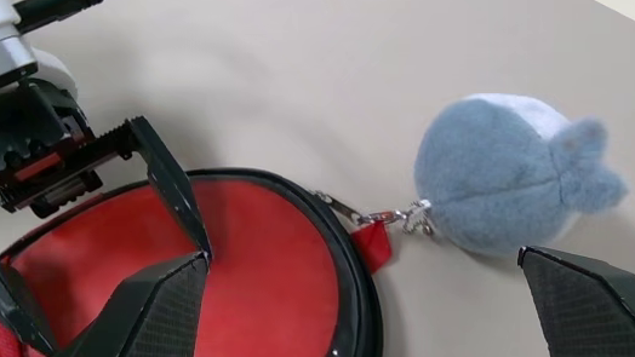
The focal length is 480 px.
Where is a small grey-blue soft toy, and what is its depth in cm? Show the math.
Location: (508, 172)
Edges: (428, 199), (606, 135)
Apparent size = sqrt((606 - 428)^2 + (199 - 135)^2) = 189 px
Real size ≈ 7.1 cm
Depth = focal length * real size / apparent size = 480 * 7.1 / 189 = 18.0 cm
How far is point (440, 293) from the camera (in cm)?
22.1
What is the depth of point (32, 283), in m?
0.214
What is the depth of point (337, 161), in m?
0.272
